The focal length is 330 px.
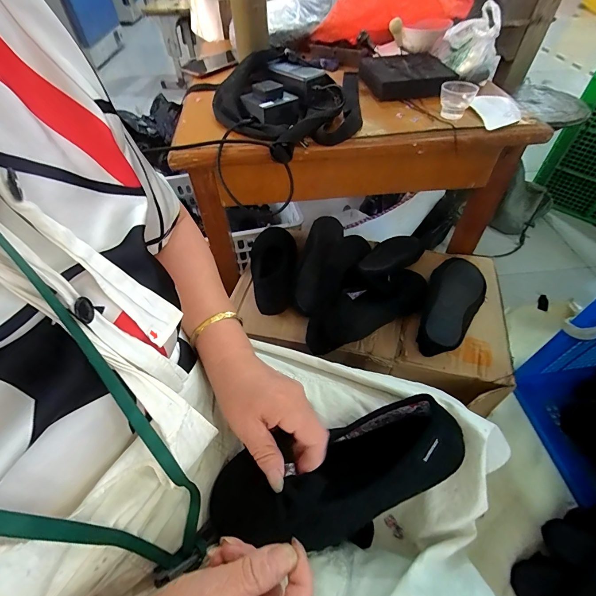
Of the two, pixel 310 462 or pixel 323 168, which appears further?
pixel 323 168

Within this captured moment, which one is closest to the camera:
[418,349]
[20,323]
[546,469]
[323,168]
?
[20,323]

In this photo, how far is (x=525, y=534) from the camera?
65.1 cm

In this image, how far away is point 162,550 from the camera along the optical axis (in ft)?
0.894

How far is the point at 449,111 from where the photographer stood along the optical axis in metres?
0.539

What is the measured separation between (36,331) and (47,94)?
0.441ft

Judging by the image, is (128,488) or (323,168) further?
(323,168)

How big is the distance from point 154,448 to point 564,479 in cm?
89.1

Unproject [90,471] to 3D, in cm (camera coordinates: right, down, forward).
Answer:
(-13.0, 10.9, 20.4)

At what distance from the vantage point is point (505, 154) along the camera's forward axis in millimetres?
568

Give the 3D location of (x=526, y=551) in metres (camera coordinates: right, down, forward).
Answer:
(0.442, 0.492, 0.632)

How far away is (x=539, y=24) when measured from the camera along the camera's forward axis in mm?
1022

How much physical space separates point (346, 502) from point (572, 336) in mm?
653

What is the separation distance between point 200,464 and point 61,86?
306 millimetres

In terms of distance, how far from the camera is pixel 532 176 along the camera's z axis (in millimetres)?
1337

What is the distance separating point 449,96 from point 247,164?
0.342 metres

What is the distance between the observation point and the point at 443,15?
0.648m

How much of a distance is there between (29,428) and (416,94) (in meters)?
0.682

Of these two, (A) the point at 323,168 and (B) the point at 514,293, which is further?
(B) the point at 514,293

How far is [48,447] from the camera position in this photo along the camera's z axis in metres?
0.179

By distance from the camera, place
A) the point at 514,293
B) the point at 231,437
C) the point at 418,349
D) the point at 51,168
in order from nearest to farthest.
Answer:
the point at 51,168
the point at 231,437
the point at 418,349
the point at 514,293

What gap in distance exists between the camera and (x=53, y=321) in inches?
6.78

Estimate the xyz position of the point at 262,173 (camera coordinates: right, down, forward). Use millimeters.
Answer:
(-59, -207, 541)
